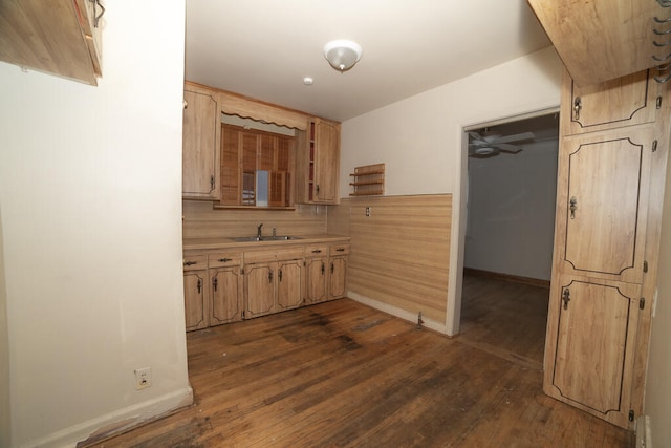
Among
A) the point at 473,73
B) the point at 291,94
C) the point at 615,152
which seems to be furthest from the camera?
the point at 291,94

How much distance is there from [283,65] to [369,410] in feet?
9.41

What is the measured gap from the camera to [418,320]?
3002 mm

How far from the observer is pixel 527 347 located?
8.53ft

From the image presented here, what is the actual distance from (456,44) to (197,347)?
3.40 metres

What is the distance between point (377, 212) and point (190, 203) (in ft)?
7.70

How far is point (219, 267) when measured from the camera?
9.51 feet

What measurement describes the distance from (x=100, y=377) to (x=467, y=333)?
3062 millimetres

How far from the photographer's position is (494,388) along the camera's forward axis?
1991 mm

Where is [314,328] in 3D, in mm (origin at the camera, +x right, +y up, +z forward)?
(-234, -1140, 2920)

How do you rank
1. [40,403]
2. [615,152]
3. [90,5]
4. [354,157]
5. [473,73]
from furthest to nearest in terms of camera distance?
1. [354,157]
2. [473,73]
3. [615,152]
4. [40,403]
5. [90,5]

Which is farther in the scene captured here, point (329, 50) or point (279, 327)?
point (279, 327)

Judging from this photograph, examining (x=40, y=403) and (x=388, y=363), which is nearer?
(x=40, y=403)

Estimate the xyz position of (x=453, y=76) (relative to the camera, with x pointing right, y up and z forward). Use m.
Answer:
(1.16, 1.46, 2.64)

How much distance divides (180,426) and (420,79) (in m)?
3.38

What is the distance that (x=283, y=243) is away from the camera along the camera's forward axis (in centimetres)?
332

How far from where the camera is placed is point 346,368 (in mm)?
2197

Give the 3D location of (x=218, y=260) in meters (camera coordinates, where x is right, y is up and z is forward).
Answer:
(-1.26, -0.39, 2.89)

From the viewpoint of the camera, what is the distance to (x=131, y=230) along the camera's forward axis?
1.50m

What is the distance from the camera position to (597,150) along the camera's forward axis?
169 centimetres

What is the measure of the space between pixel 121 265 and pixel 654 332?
2890 mm

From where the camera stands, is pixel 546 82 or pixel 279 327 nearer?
pixel 546 82

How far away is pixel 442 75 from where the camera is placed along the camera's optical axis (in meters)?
2.63
